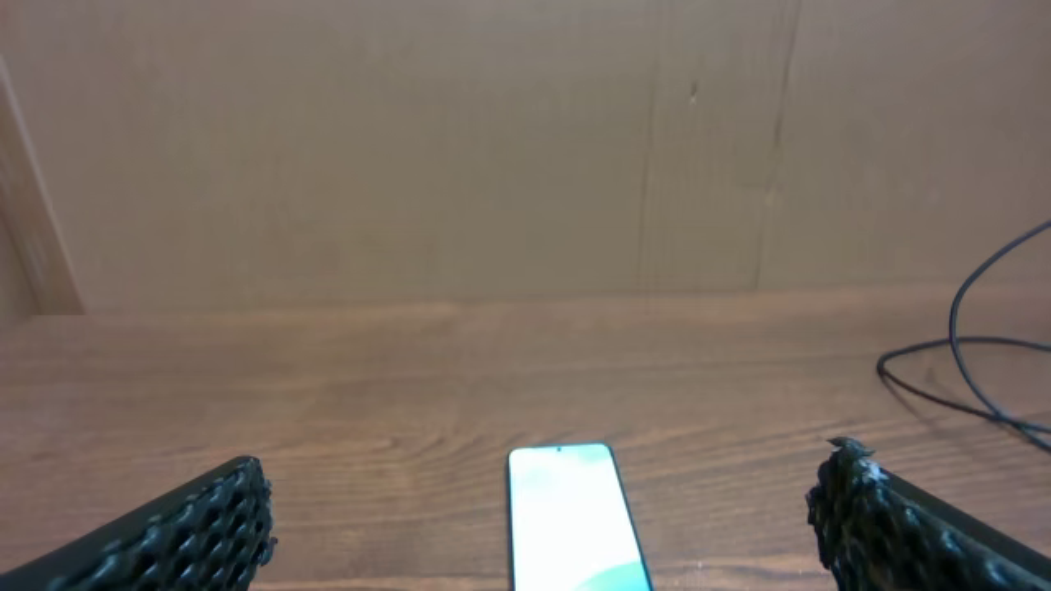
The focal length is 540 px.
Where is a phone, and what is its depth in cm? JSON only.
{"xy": [575, 542], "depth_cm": 31.9}
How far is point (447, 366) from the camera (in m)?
0.52
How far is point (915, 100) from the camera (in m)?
0.58
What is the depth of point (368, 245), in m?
0.63
